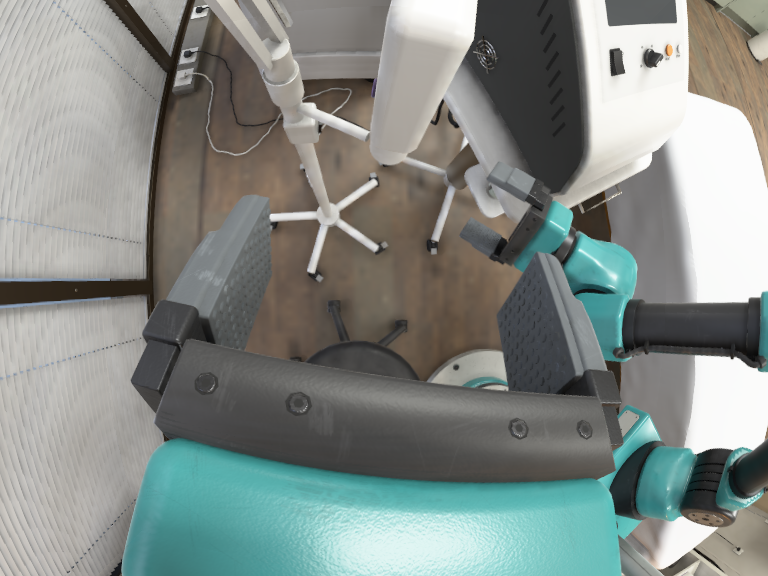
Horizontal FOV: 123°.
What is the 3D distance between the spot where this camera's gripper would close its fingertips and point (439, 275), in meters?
1.243

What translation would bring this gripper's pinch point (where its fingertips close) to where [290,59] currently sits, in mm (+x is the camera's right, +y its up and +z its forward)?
(-101, 224, 176)

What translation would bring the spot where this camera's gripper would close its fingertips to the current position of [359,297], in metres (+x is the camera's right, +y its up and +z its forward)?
(-0.096, -0.045, 1.199)

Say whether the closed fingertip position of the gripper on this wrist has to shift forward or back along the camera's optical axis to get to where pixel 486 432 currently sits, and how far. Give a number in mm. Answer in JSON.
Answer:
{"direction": "back", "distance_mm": 68}

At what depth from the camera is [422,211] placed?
1.346 metres

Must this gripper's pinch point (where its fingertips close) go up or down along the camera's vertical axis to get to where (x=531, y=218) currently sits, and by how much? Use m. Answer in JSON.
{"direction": "up", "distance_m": 0.071}

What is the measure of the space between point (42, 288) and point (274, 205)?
87.3 cm

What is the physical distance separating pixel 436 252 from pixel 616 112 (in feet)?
3.243

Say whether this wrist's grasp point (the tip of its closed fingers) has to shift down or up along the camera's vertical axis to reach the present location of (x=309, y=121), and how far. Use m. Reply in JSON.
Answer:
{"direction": "up", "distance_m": 0.220}

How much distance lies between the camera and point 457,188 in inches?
49.09

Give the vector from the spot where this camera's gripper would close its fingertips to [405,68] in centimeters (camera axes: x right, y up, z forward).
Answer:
(0.6, 10.8, 3.6)

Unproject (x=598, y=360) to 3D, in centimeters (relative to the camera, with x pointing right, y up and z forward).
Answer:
(6.2, -2.1, 9.0)

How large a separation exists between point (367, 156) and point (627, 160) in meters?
0.999

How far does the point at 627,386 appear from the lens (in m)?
1.109

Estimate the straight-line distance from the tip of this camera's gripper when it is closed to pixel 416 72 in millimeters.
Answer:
114

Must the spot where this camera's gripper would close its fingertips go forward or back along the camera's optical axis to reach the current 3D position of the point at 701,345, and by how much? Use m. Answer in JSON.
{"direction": "forward", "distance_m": 0.115}

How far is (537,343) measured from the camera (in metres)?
0.109

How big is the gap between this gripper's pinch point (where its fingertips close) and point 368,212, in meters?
1.229

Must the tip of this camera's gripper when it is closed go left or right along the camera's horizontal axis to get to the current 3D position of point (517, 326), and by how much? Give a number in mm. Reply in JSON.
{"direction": "right", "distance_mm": 45}

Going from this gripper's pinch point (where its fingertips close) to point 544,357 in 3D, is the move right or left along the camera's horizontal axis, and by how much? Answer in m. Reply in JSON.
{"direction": "right", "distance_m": 0.046}
